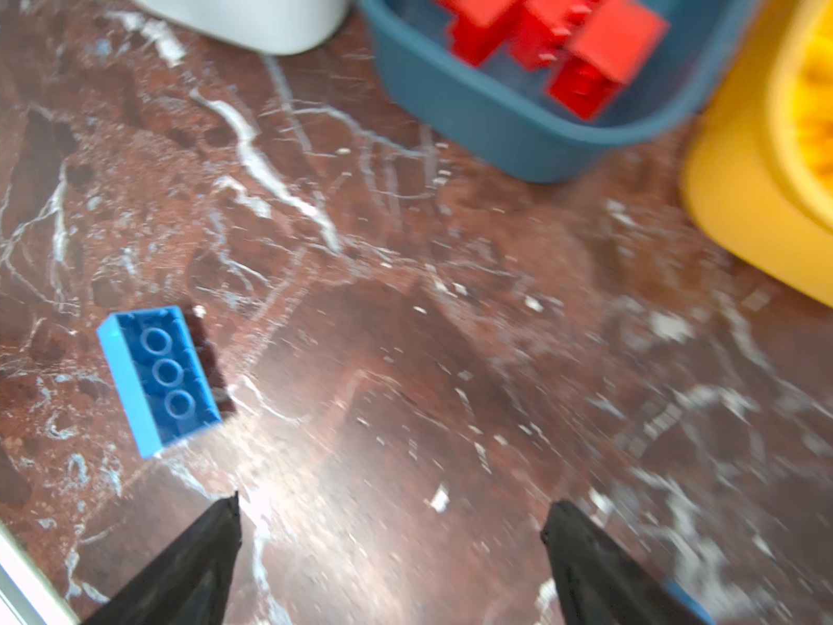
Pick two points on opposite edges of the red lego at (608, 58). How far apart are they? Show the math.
Physical size: about 3.5 cm
Edges: (575, 34), (634, 77)
Apparent size = sqrt((634 - 575)^2 + (77 - 34)^2) = 73 px
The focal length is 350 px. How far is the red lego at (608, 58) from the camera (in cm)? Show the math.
Distance = focal length * physical size / apparent size = 350 * 3.5 / 73 = 16.8 cm
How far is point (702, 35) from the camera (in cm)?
15.6
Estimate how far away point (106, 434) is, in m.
0.194
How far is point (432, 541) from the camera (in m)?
0.190
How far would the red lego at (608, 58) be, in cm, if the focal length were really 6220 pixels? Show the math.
Distance = focal length * physical size / apparent size = 6220 * 3.5 / 73 = 298.2 cm
